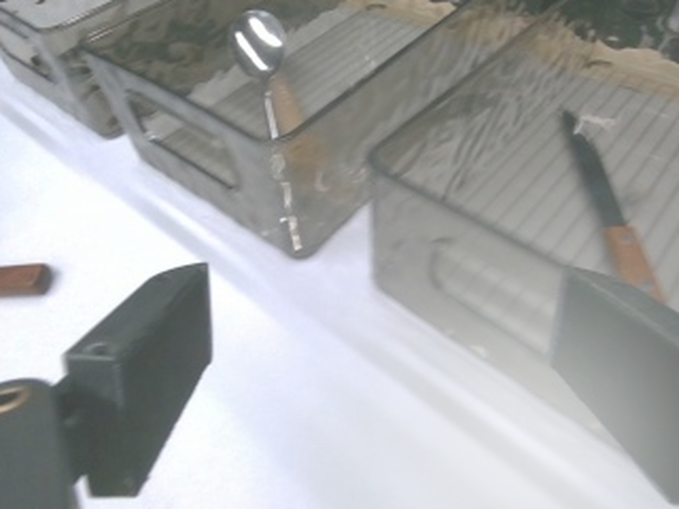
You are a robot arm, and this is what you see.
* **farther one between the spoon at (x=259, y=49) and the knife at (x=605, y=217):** spoon
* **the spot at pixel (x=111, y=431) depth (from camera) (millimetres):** 64
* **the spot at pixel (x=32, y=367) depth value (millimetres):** 210
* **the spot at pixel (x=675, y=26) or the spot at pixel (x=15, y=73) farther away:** spot at pixel (x=15, y=73)
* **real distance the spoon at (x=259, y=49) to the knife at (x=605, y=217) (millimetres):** 225
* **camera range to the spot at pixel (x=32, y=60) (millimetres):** 313
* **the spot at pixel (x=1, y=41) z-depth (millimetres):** 329
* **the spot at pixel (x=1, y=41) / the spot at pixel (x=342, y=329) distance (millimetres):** 332
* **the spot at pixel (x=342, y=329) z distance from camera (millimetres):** 210
